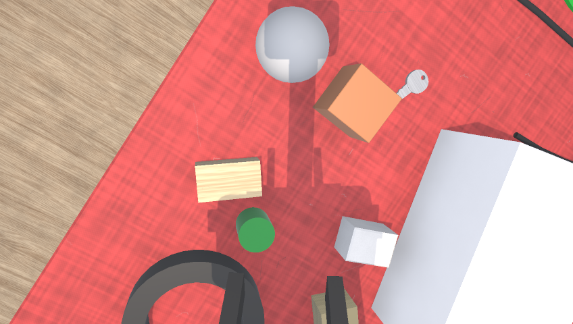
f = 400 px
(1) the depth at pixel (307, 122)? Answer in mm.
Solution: 328 millimeters
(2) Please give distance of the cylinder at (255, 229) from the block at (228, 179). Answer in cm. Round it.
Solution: 4 centimeters
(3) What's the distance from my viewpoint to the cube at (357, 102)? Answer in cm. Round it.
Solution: 29 centimeters
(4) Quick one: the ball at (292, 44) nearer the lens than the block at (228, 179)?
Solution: Yes
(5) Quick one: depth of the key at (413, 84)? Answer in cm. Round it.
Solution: 34 centimeters
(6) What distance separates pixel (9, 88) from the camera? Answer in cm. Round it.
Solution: 100 centimeters
